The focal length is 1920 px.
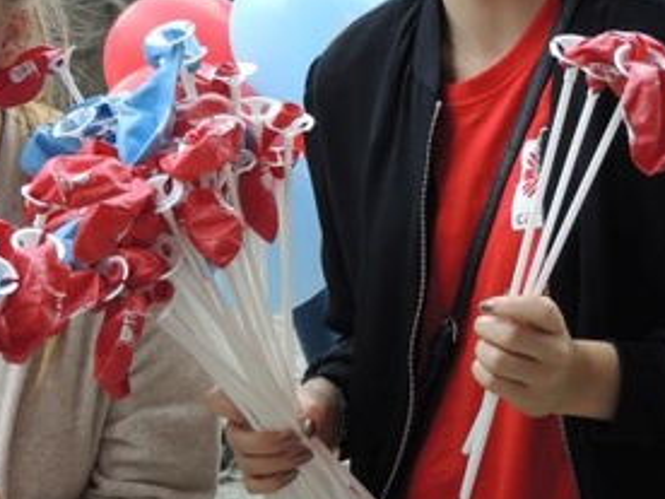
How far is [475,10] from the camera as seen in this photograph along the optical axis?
220 centimetres

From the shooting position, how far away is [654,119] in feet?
6.04

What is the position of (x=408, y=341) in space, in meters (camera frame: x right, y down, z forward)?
(0.08, 0.10, 2.13)

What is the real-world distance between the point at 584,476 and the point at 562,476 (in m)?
0.06

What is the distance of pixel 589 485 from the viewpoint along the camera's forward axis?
2.06 metres

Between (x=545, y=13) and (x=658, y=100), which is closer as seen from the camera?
(x=658, y=100)

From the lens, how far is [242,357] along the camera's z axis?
1.95m

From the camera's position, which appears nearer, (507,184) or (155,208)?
(155,208)

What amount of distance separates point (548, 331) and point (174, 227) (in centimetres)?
38

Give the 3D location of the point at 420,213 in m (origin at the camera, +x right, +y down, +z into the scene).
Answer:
(0.10, -0.04, 2.12)

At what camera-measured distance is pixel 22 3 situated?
218 centimetres

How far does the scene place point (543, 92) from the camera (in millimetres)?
2094

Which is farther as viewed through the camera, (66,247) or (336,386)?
(336,386)

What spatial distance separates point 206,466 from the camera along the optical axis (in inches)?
83.7

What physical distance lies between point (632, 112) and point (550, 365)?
0.84 feet

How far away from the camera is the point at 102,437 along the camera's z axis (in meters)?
2.08

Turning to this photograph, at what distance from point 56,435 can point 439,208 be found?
0.49 m

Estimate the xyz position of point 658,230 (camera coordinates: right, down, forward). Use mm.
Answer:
(340, -21, 2039)

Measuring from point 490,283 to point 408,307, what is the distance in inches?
3.8

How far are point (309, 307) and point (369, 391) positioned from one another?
2851mm

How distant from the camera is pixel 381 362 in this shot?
218cm
